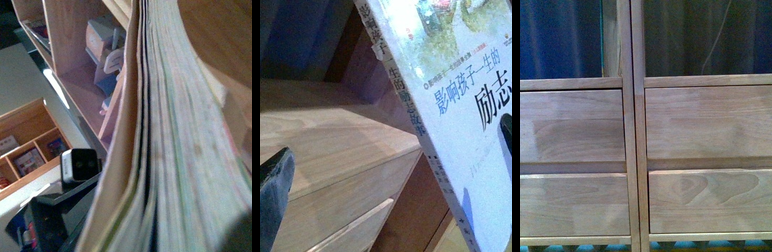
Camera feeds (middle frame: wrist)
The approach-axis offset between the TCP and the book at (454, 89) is 7 centimeters.
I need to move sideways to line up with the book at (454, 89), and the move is 3 centimeters right.
